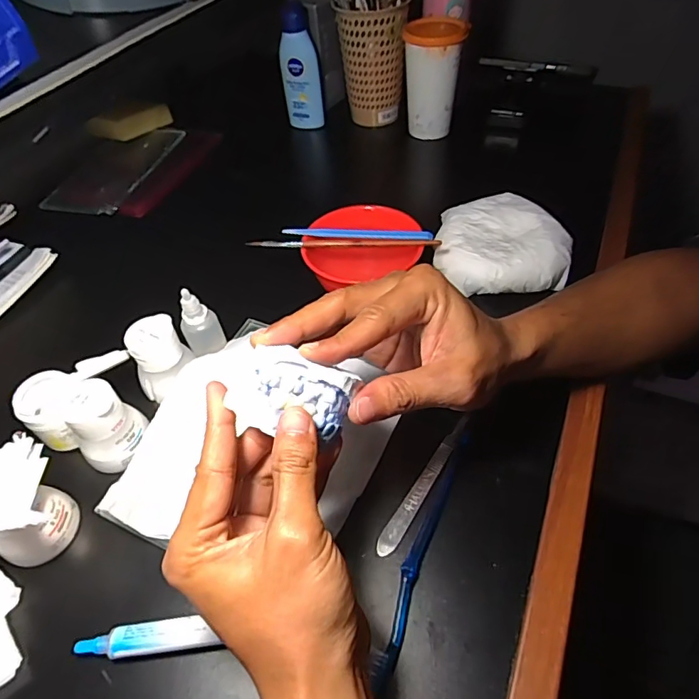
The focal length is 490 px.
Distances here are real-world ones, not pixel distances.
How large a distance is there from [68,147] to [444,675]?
727 millimetres

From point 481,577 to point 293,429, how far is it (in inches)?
6.51

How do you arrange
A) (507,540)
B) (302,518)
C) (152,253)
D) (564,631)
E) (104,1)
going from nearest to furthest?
(302,518)
(564,631)
(507,540)
(104,1)
(152,253)

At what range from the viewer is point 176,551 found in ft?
0.74

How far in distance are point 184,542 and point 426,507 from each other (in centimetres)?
16.9

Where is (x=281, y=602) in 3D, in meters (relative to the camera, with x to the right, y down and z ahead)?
(-0.028, 0.104, 0.201)

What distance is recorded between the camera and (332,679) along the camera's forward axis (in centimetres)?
19.9

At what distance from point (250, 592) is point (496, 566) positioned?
17.3 cm

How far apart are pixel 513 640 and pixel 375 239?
0.32m

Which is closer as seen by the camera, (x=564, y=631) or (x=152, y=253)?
(x=564, y=631)

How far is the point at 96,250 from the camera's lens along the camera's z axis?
55.9 cm

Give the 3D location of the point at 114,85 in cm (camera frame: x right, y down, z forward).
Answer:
(-31.9, -35.9, 66.7)

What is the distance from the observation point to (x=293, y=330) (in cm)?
26.2

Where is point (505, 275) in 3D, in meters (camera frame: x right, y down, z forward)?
(0.139, -0.066, 0.437)

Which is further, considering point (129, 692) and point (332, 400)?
point (129, 692)

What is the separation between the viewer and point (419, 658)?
0.28m

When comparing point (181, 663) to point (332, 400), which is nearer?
point (332, 400)

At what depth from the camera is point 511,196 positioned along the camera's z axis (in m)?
0.49

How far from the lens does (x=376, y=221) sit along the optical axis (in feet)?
1.60

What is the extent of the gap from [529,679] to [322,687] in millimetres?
140

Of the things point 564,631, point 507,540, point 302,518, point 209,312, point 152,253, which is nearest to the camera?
point 302,518

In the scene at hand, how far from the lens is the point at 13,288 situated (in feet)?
1.64

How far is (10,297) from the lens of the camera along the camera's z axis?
1.623 feet
